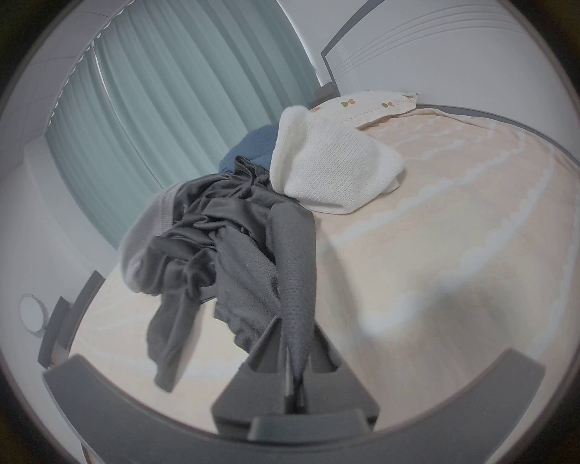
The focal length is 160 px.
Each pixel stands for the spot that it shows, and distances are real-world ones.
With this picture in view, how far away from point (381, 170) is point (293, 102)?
4.576ft

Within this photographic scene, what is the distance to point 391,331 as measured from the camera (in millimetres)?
67

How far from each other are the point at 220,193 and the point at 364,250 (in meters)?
0.214

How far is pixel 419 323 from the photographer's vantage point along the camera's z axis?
0.063m

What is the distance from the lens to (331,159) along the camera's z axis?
0.138 m

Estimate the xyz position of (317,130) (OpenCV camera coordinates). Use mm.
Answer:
(27, -98, 133)

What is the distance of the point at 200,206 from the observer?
0.223 metres

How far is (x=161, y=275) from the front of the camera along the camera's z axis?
0.544ft

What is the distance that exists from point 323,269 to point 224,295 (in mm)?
81

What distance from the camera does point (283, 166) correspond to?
0.151 metres

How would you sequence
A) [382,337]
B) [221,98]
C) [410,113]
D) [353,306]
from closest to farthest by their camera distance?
[382,337], [353,306], [410,113], [221,98]

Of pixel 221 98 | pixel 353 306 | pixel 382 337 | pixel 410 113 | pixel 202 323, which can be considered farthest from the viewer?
pixel 221 98

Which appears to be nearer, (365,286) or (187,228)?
(365,286)

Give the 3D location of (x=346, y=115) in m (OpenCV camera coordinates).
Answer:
(0.169, -0.343, 0.379)

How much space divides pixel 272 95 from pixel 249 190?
1.321m

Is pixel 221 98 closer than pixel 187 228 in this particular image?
No

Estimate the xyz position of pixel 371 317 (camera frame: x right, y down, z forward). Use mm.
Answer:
(48, 50, 79)

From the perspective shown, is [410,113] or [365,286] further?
[410,113]

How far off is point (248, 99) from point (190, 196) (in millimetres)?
1241

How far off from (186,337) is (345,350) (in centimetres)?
13.6

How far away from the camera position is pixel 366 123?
0.372 meters

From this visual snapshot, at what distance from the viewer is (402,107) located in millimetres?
337

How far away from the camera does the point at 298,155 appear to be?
0.143 metres
